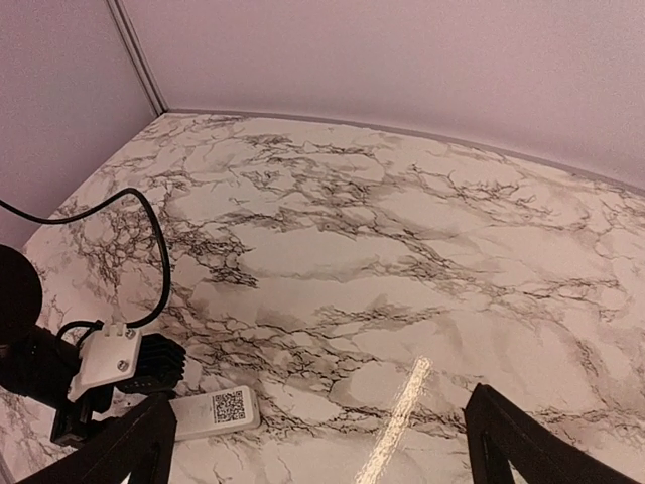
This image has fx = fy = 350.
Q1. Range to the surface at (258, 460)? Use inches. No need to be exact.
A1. 10

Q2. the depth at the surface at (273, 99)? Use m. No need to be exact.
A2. 0.64

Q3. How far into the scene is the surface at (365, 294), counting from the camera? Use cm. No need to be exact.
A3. 34

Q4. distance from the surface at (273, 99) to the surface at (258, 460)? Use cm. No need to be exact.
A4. 61

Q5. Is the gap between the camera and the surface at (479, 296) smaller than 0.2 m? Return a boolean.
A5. false

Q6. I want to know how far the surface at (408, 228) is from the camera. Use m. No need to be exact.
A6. 0.38

